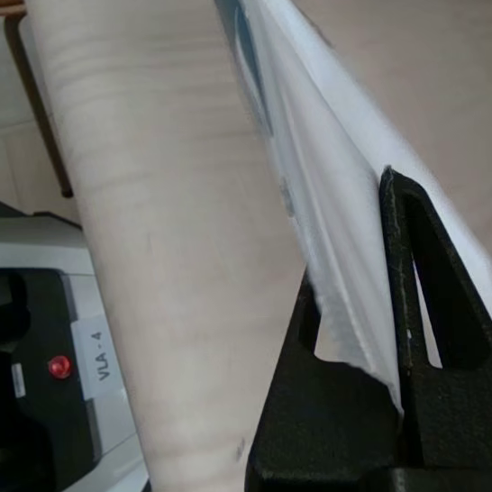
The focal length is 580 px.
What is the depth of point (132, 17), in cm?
34.5
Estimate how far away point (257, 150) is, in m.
0.32
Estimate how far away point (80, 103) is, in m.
0.32
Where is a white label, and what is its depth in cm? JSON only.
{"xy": [100, 372], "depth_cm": 76.4}
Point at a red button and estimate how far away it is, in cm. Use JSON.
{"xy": [59, 363], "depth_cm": 76.2}
